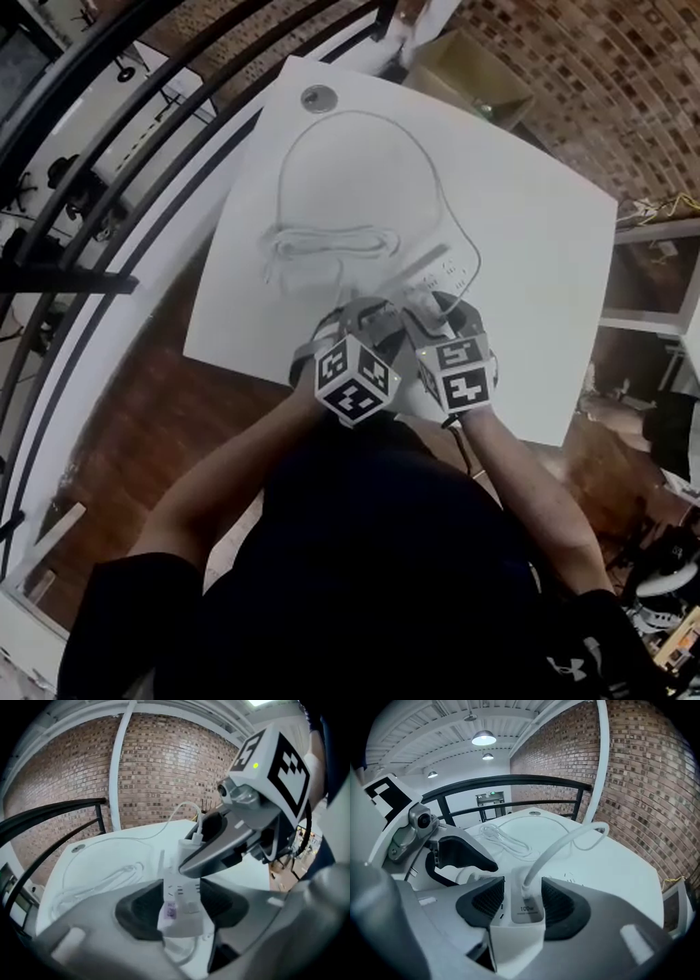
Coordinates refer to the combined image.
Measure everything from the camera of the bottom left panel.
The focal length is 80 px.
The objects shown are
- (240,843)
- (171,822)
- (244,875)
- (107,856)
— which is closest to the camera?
(240,843)

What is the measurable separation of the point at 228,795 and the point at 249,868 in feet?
0.728

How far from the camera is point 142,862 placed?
19.9 centimetres

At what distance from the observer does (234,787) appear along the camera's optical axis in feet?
0.289

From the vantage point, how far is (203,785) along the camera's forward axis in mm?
1138

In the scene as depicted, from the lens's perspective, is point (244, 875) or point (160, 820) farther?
point (160, 820)

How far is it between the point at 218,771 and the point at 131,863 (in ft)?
5.682

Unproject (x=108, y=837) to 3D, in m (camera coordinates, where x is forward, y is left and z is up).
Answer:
(0.304, 0.307, 0.009)

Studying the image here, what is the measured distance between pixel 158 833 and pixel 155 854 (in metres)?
0.159

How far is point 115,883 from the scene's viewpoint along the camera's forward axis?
0.407 feet

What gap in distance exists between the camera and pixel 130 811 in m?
0.982

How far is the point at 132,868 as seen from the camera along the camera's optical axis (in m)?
0.164

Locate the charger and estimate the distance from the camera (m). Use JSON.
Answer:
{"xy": [190, 848], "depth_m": 0.122}

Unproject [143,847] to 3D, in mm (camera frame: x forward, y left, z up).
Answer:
(261, 115, -28)

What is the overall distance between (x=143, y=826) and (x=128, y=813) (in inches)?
29.89

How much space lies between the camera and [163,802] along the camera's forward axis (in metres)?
1.076

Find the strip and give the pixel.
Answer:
(183,910)

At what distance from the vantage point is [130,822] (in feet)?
3.425

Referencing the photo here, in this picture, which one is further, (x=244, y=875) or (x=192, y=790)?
(x=192, y=790)
